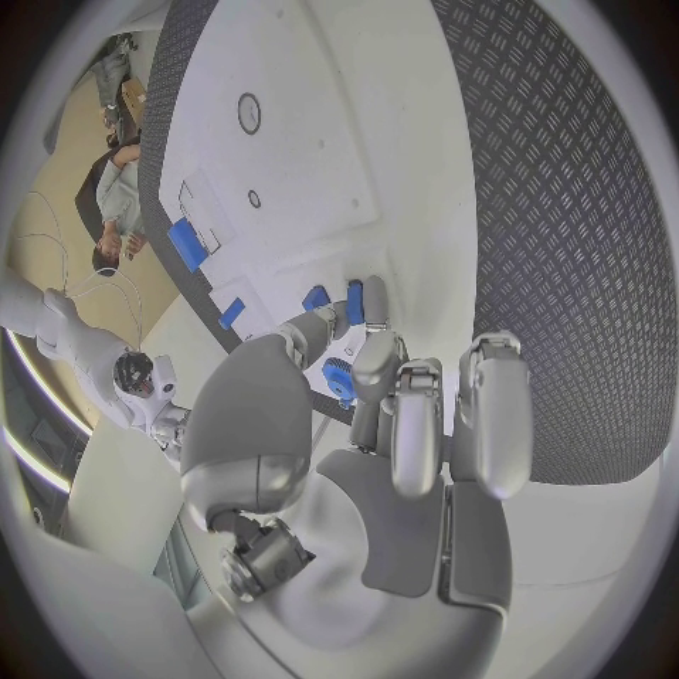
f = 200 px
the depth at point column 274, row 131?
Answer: About 8.3 centimeters
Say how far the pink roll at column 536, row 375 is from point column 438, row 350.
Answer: No pink roll in view
